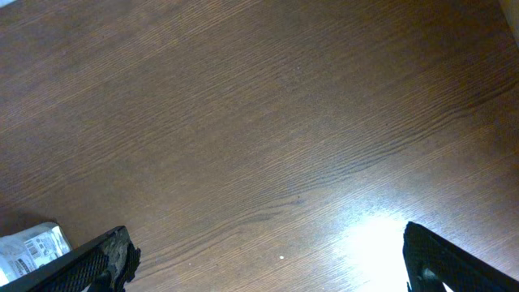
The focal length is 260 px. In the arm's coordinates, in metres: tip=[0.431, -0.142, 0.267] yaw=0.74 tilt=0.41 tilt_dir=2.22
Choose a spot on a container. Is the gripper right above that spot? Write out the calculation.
Container: at (31, 247)
Going straight down, the gripper lands at: (250, 166)
Gap right in the image ~ -0.252 m
Gap up in the image ~ -0.087 m
Image right, in the arm's axes = (cos(yaw), sin(yaw)) = (cos(0.74), sin(0.74)) = (0.738, 0.674)
Image up, in the arm's axes = (-sin(yaw), cos(yaw)) = (-0.674, 0.738)
Move = gap right * image right + gap up * image up = -0.252 * (0.738, 0.674) + (-0.087) * (-0.674, 0.738) = (-0.127, -0.234) m
New position = tip + move = (0.431, -0.142) + (-0.127, -0.234) = (0.304, -0.376) m
Distance to move = sqrt((-0.127)**2 + (-0.234)**2) = 0.266 m
Lined up (within 0.02 m)? 0.266 >= 0.02, so no
